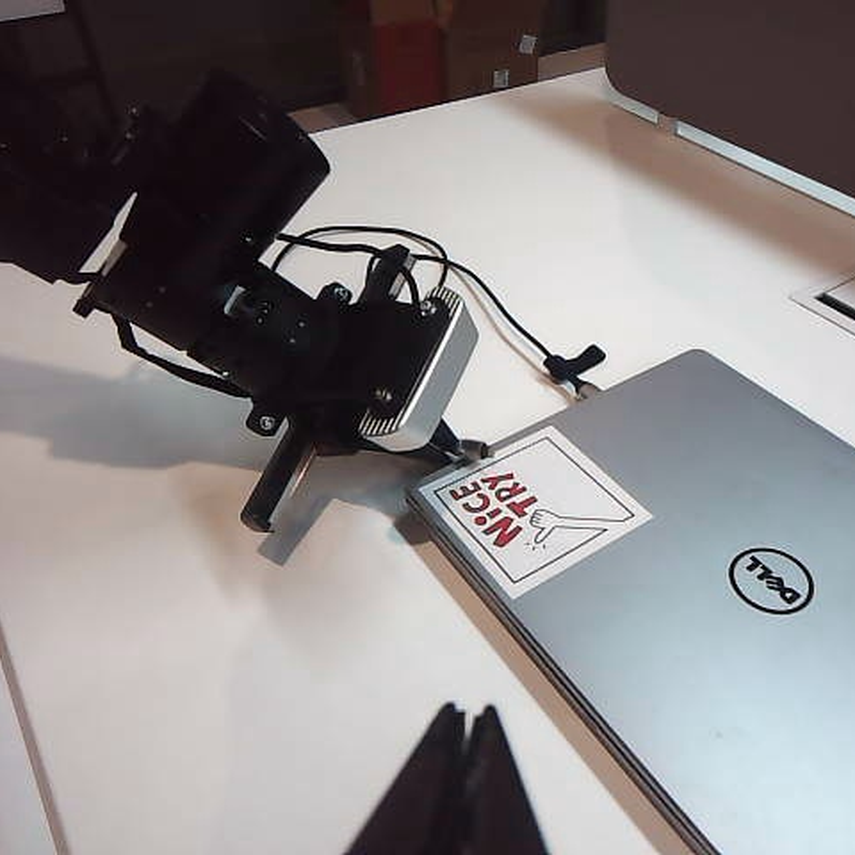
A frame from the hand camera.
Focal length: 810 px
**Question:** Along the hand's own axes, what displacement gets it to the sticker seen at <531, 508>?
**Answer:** 0.6 cm left, 17.9 cm down, 27.9 cm forward

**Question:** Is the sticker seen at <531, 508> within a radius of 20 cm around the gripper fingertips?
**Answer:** no

